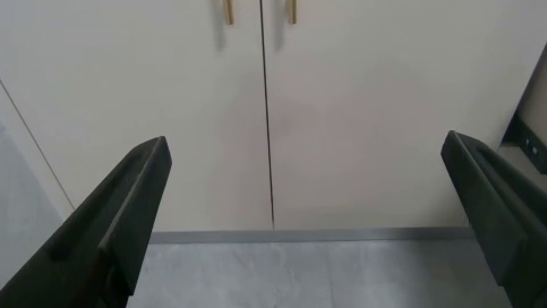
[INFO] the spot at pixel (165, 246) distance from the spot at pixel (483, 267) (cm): 77.8
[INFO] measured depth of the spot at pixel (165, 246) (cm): 93.4
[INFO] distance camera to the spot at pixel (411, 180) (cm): 72.1
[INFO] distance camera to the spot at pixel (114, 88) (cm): 58.5
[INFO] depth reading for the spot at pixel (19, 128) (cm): 62.6
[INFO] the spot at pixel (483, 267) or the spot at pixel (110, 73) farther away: spot at pixel (483, 267)
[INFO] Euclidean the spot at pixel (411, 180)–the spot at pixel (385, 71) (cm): 25.5
